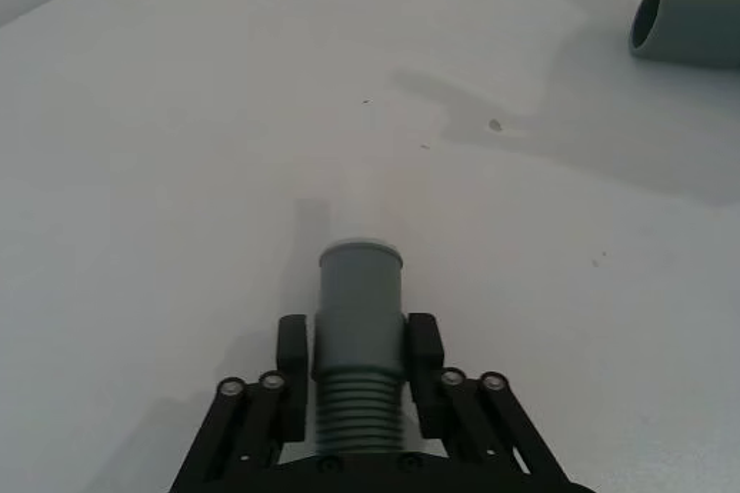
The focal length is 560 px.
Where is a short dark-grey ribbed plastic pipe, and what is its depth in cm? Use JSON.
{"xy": [359, 367], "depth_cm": 15.3}
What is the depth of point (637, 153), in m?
0.23
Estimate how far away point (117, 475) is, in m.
0.17
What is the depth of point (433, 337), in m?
0.15
